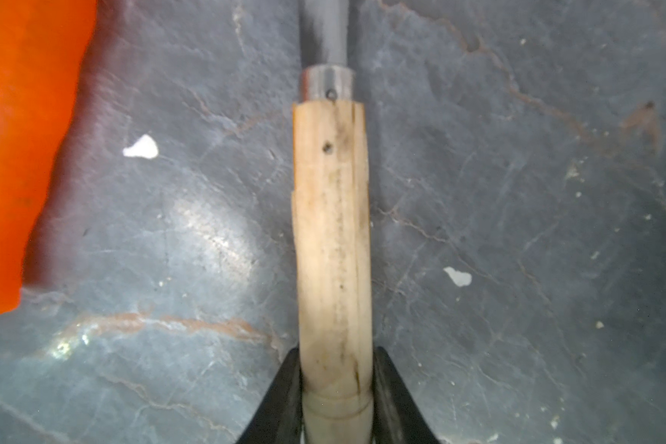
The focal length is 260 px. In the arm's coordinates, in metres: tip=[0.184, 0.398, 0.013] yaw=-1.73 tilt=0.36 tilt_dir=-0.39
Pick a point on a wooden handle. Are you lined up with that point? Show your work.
Wooden handle: at (330, 341)
Going straight down, the gripper lands at: (339, 361)
Offset right in the image ≈ -0.005 m
Offset up in the image ≈ 0.019 m
Image right, in the arm's axes = (cos(yaw), sin(yaw)) = (cos(-1.73), sin(-1.73)) = (-0.159, -0.987)
Image up, in the arm's axes = (-sin(yaw), cos(yaw)) = (0.987, -0.159)
Move = offset right × image right + offset up × image up = -0.005 × (-0.159, -0.987) + 0.019 × (0.987, -0.159) = (0.020, 0.002) m
New position = tip + move = (0.184, 0.398) + (0.020, 0.002) = (0.204, 0.400) m
Distance to move = √(0.020² + 0.002²) = 0.02010 m
Lined up (within 0.02 m)? 0.02010 ≥ 0.02, so no
